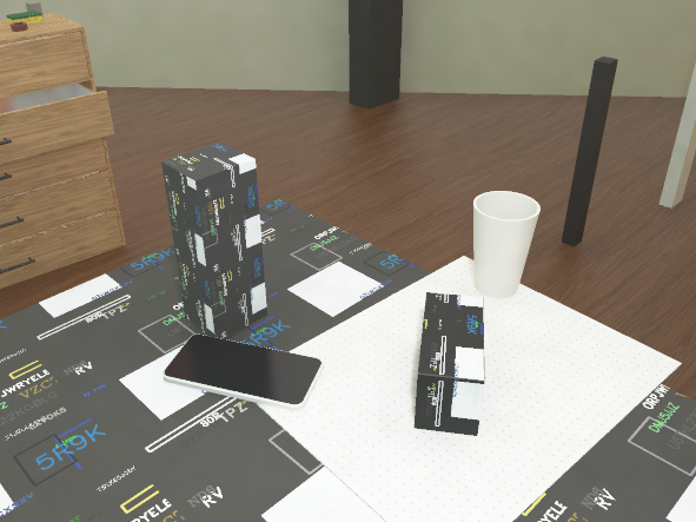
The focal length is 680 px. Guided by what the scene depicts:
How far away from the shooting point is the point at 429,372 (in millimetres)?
615

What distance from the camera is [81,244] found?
98.27 inches

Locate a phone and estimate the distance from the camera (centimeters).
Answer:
[245,371], 70.5 centimeters

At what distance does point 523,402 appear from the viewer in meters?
0.681

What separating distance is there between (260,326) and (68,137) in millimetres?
1661

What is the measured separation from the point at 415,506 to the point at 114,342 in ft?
1.257

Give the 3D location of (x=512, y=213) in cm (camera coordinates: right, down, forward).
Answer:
(19.8, -5.7, 83.0)

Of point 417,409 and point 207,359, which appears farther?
point 207,359

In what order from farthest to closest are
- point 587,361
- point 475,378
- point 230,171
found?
point 587,361
point 230,171
point 475,378

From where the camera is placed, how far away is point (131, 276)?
2.866ft

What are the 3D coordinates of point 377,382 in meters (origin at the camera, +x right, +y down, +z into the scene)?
(0.030, 0.124, 0.704)

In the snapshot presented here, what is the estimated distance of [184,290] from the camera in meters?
0.769

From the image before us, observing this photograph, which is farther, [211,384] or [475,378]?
[211,384]

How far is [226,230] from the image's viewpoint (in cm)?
70.6

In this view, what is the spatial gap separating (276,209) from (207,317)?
1.038 feet

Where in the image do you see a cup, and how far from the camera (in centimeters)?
(502, 240), 77.9 centimeters

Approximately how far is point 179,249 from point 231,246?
0.062 metres

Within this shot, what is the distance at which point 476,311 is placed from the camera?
2.272 feet

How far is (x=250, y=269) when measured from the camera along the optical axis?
75.3 centimetres

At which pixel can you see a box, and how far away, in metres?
(451, 364), 0.624 metres
